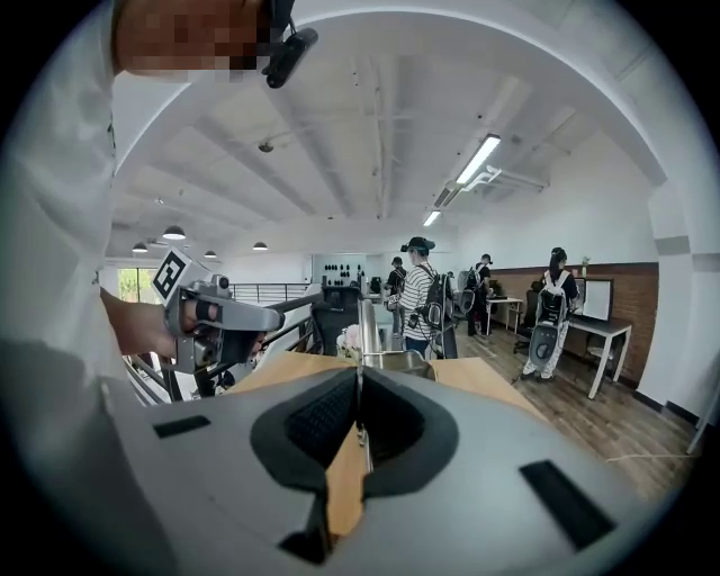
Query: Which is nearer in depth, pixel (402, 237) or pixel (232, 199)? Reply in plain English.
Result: Pretty sure it's pixel (232, 199).
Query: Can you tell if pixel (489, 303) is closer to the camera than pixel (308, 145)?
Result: No.
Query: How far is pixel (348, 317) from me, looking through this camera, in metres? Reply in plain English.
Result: 1.24 meters from the camera.
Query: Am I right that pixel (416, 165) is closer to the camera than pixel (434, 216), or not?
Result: Yes.
